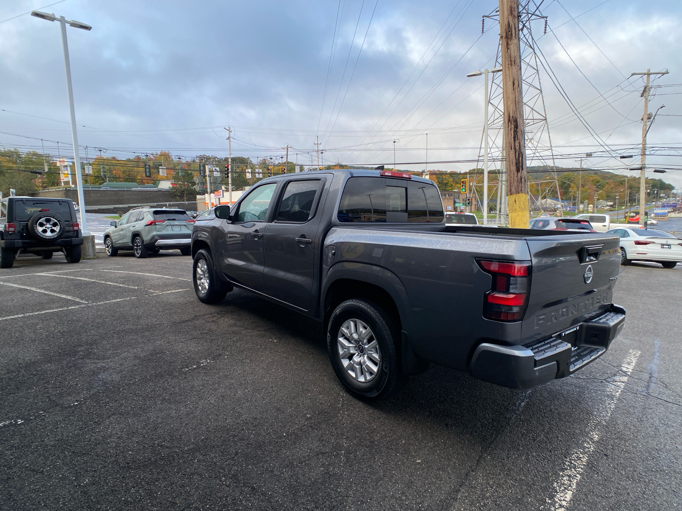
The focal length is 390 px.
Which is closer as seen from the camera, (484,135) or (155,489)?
(155,489)

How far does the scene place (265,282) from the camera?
4473 millimetres

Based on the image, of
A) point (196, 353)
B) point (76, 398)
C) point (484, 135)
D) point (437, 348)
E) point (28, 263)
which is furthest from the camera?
point (484, 135)

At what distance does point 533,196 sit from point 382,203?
2116 inches

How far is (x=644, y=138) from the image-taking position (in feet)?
102

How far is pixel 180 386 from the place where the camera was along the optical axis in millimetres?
3484

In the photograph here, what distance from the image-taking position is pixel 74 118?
14.9 meters

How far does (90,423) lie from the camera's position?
2.86m

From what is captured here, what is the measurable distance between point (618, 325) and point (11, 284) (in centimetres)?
1040

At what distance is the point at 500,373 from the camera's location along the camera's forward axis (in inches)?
92.1

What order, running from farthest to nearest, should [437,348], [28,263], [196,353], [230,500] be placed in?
1. [28,263]
2. [196,353]
3. [437,348]
4. [230,500]

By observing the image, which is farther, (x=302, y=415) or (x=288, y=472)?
(x=302, y=415)

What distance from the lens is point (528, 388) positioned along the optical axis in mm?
2330

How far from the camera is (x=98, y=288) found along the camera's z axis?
7.70 meters

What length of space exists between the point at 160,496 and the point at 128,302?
5045 millimetres

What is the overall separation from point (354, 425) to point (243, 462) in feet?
2.78

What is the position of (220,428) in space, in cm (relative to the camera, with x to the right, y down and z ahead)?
(-88, 127, 282)

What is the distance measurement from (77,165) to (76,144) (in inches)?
30.4

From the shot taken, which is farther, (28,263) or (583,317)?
(28,263)

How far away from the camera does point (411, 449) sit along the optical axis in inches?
104

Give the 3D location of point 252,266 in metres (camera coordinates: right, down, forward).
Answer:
(-1.09, 0.14, 4.74)

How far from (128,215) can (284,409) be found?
12.9 metres

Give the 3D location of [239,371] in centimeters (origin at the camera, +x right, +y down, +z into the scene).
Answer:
(-100, 114, 381)
